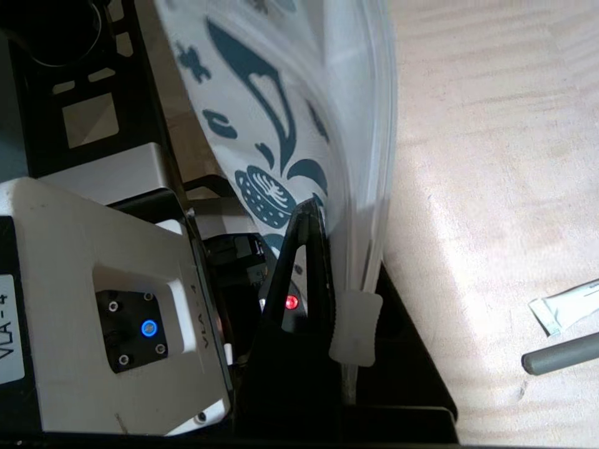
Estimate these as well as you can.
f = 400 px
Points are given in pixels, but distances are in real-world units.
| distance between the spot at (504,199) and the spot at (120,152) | 14 inches |
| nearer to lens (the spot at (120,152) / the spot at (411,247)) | The spot at (411,247) |
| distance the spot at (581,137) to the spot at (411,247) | 4 inches |
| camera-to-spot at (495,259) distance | 9 inches |
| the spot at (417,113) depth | 10 inches |
